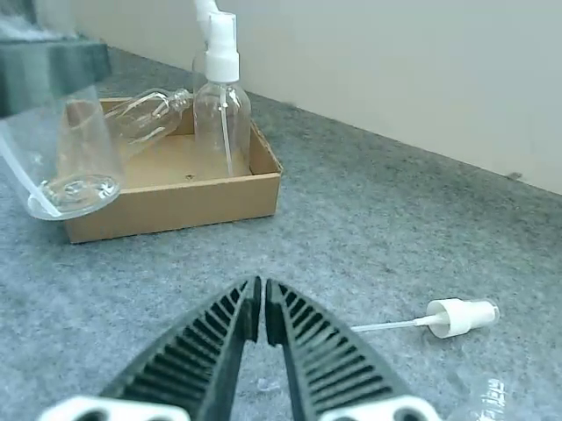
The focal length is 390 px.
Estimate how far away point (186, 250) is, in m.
0.284
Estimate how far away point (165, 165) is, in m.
0.361
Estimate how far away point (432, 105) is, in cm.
42.2
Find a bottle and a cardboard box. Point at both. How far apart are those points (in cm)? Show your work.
Bottle: pixel (221, 103), depth ≈ 27.6 cm
Cardboard box: pixel (162, 197), depth ≈ 27.3 cm
Offset in the image plane ≈ 7.7 cm
Depth offset = 27.6 - 27.3 = 0.3 cm
Distance = sqrt(offset in the image plane^2 + depth offset^2) = sqrt(7.7^2 + 0.3^2) = 7.7 cm
